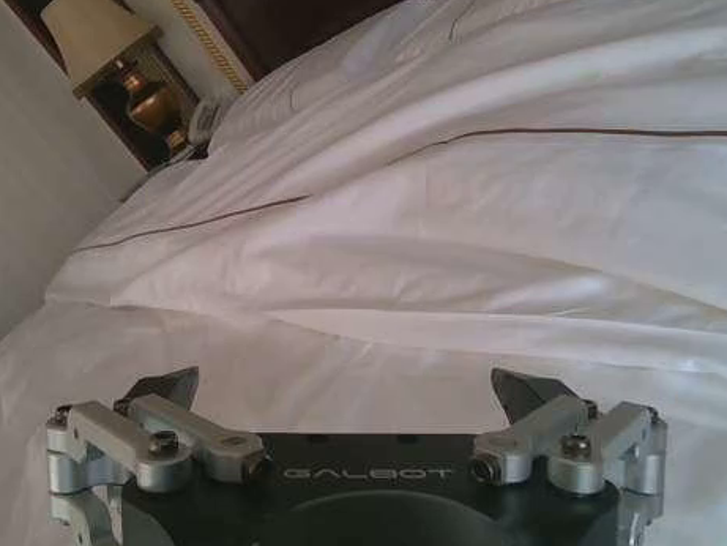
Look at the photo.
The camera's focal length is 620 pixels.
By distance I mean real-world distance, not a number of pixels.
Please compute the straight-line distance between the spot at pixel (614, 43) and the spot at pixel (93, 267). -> 1.08 metres
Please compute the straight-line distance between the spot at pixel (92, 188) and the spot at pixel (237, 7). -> 1.98 metres
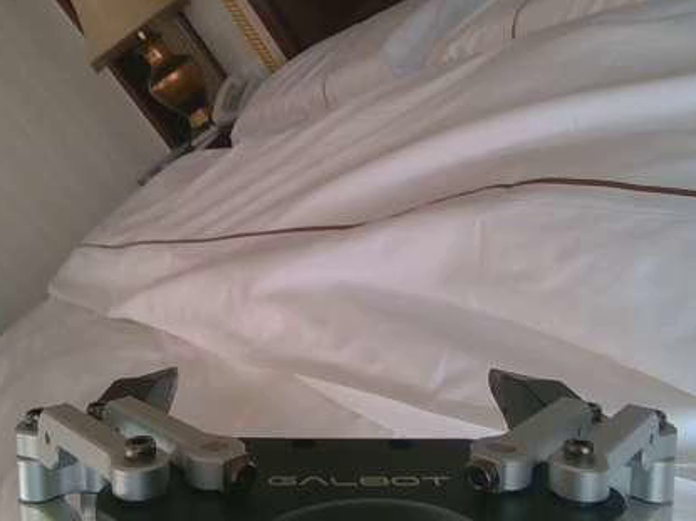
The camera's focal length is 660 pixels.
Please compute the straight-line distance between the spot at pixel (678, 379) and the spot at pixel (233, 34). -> 2.29 metres
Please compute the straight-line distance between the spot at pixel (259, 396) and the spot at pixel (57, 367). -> 0.49 metres
